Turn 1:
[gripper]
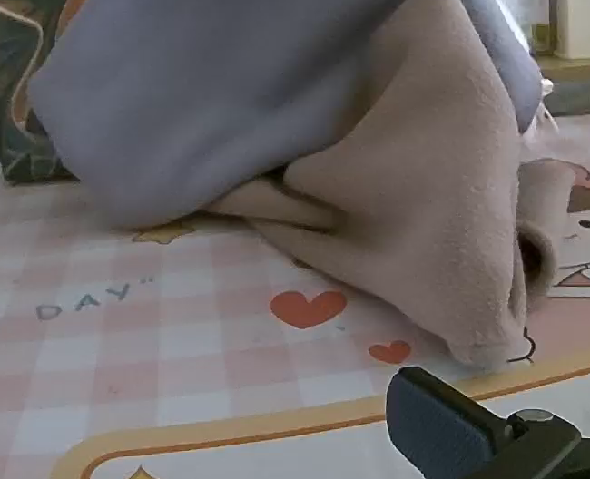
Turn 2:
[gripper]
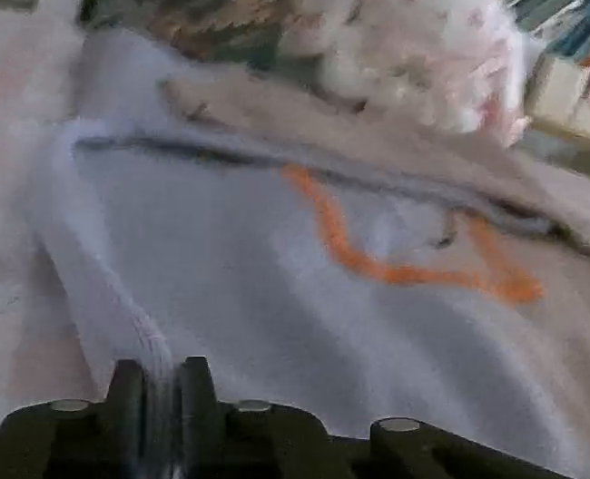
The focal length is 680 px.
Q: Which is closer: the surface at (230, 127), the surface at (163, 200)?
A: The surface at (163, 200)
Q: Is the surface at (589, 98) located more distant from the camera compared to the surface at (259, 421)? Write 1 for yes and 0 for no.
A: 1
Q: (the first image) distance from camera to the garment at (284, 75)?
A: 379 mm
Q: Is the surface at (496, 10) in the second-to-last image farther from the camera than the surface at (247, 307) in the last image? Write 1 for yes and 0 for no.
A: 1
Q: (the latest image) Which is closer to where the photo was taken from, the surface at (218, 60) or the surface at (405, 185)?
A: The surface at (405, 185)
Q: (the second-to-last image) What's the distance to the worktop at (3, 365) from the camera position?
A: 271 mm
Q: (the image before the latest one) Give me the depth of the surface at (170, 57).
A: 375 mm
